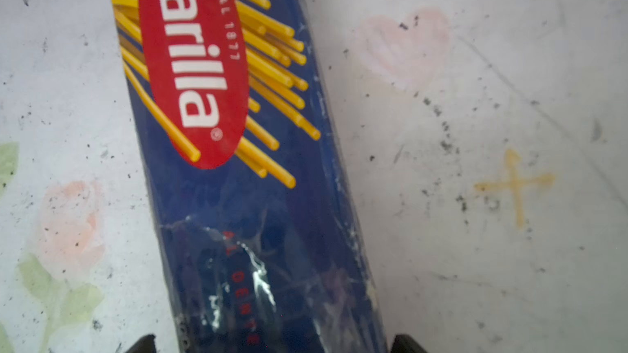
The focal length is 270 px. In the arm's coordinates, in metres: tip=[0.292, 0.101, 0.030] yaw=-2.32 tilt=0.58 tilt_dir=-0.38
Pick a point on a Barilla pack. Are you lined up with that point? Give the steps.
Barilla pack: at (271, 286)
Going straight down, the gripper lands at: (271, 351)
Gap right in the image ≈ 0.004 m
Gap up in the image ≈ 0.025 m
Image right, in the arm's axes = (cos(yaw), sin(yaw)) = (cos(-2.32), sin(-2.32)) = (-0.681, -0.732)
Image up, in the arm's axes = (-sin(yaw), cos(yaw)) = (0.732, -0.681)
Move = gap right × image right + gap up × image up = 0.004 × (-0.681, -0.732) + 0.025 × (0.732, -0.681) = (0.016, -0.020) m
New position = tip + move = (0.292, 0.101) + (0.016, -0.020) = (0.308, 0.081) m
Length of the move = √(0.016² + (-0.020)²) = 0.026 m
Lined up (within 0.02 m)? 0.026 ≥ 0.02, so no
